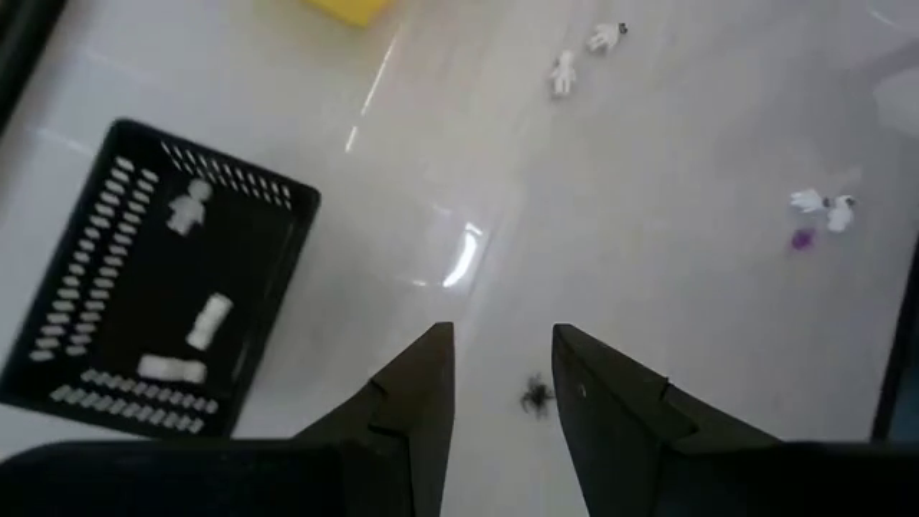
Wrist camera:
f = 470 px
### if the hand moves 8 centimetres straight ahead, does it still fall short of the black basket @ (x=158, y=280)
(Use "n/a" if it's out of view.)
Yes.

### Give a pixel on a black spider, and its distance along the optical axis in centimeters. (Use "n/a" if it's out of view.)
(x=537, y=395), 35.1 centimetres

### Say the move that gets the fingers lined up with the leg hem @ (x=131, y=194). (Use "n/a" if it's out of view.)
n/a

